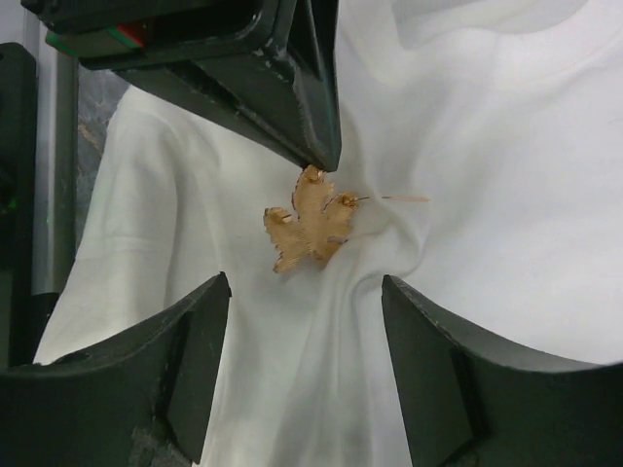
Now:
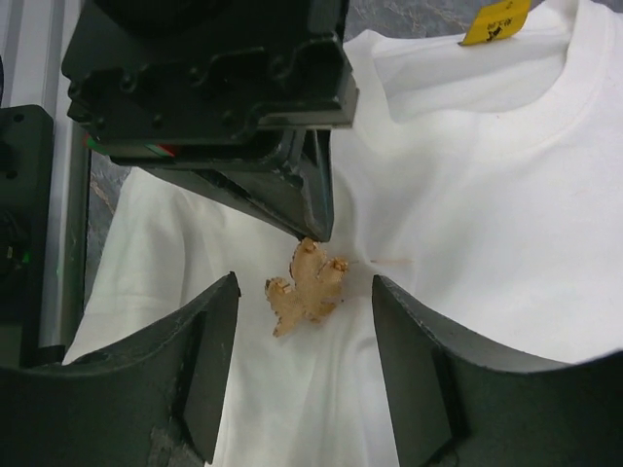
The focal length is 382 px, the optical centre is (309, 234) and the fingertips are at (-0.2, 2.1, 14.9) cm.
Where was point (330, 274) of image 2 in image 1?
[338, 211]
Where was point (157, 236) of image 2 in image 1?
[144, 174]
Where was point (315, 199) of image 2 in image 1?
[317, 116]
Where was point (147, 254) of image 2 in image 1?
[134, 193]
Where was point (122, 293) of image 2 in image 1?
[110, 235]
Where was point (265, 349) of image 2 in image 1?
[263, 287]
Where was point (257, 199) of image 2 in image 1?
[247, 107]
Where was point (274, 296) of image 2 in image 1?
[273, 227]
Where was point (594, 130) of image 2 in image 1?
out of view
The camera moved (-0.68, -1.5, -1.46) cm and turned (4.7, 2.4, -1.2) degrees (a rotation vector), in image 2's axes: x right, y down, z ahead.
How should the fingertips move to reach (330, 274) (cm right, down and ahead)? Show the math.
Match in image 1: (338, 211)
Lens distortion: small
With the camera's turn undone = (338, 211) rotated by (-4.7, -2.4, 1.2) degrees = (322, 243)
Disparity in y = 243 − 274 = -31 px
Pixels from centre = 243 − 234 = 9 px
Depth = (focal length × move down − pixels from centre × move ahead) / disparity = (382 × (-1.5) − 9 × (-1.46)) / (-31) = (-573 − (-13.14)) / (-31) = -559.86 / (-31) = 18.1 cm
Right of the camera = (x − centre x) × depth / focal length = (330 − 309) × 18.1 / 382 = 1.0 cm
Down from the camera = (y − centre y) × depth / focal length = (274 − 234) × 18.1 / 382 = 1.9 cm
Offset = (right, down, depth) − fingertips = (1.0, 1.9, 18.1) − (-0.2, 2.1, 14.9) = (1.2, -0.2, 3.2) cm
Between the fingers? no
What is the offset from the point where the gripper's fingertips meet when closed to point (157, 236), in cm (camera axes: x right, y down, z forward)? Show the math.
Match in image 1: (144, 174)
Lens distortion: small
With the camera's turn undone = (144, 174) rotated by (-4.7, -2.4, 1.2) degrees = (127, 201)
Disparity in y = 201 − 236 = -35 px
Pixels from centre = 201 − 234 = -33 px
Depth = (focal length × move down − pixels from centre × move ahead) / disparity = (382 × (-1.5) − (-33) × (-1.46)) / (-35) = (-573 − 48.18) / (-35) = -621.18 / (-35) = 17.7 cm
Right of the camera = (x − centre x) × depth / focal length = (157 − 309) × 17.7 / 382 = -7.0 cm
Down from the camera = (y − centre y) × depth / focal length = (236 − 234) × 17.7 / 382 = 0.1 cm
Offset = (right, down, depth) − fingertips = (-7.0, 0.1, 17.7) − (-0.2, 2.1, 14.9) = (-6.8, -2.0, 2.8) cm
Between the fingers? no
